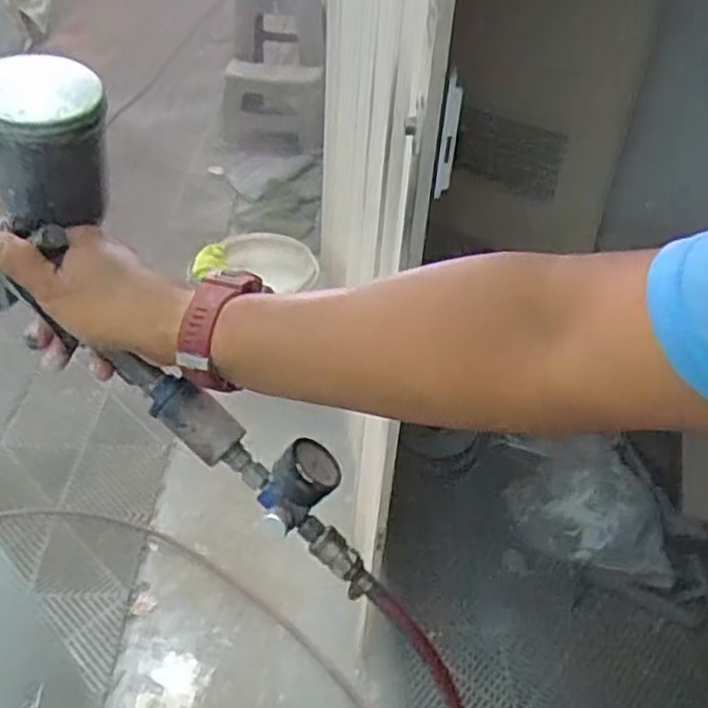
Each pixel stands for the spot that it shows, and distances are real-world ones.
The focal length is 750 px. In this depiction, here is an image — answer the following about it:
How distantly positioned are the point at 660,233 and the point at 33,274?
2.350 ft

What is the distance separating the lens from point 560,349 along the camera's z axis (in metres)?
0.36

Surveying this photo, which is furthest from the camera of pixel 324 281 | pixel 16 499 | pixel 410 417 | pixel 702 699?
pixel 324 281

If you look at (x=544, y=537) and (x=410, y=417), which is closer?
(x=410, y=417)

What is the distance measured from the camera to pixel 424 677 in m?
1.43

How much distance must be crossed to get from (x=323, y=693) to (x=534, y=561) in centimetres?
52.7

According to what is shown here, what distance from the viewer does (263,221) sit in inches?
103.57

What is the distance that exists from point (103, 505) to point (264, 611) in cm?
46.8

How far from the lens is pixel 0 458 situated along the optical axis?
1.78 metres

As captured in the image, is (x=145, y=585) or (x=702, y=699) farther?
(x=145, y=585)

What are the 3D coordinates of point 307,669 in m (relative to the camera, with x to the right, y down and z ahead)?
(-0.089, 0.613, 1.477)

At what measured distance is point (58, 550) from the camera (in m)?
1.57

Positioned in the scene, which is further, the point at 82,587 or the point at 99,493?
the point at 99,493

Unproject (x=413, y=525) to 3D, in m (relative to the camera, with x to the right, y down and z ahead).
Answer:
(0.137, 0.390, 1.712)

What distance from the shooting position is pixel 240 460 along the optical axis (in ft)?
1.67

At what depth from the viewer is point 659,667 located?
1.46 metres

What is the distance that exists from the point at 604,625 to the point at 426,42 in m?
1.26

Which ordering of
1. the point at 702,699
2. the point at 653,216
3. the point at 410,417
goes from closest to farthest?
the point at 410,417, the point at 653,216, the point at 702,699

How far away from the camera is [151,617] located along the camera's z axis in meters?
1.55

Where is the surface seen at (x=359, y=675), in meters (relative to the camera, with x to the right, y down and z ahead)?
(0.011, 0.628, 1.479)

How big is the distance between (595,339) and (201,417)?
0.870 feet

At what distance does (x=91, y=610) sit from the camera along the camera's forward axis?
1518 millimetres

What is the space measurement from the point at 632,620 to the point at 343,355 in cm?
135.5
